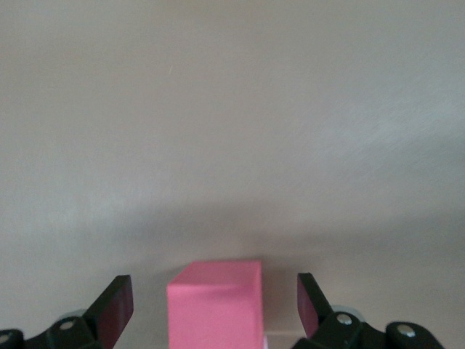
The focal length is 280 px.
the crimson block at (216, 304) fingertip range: 24 millimeters
